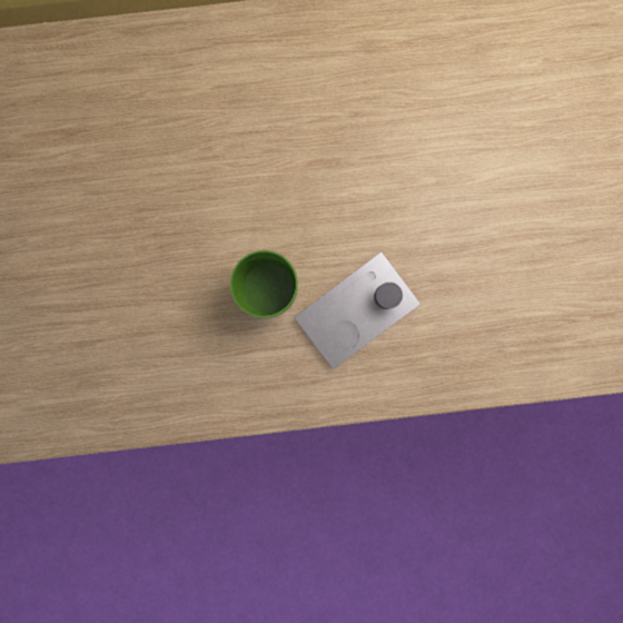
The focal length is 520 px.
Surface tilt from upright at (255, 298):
89 deg
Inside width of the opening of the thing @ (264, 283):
0.081 m
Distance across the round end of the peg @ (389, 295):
0.036 m
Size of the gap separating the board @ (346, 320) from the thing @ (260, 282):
0.015 m
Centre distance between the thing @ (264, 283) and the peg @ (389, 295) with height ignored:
0.166 m
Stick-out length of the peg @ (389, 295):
0.028 m
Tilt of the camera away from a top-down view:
2 deg
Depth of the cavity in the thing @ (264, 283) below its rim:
0.076 m
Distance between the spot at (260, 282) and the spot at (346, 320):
0.132 m
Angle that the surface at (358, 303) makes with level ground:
1 deg
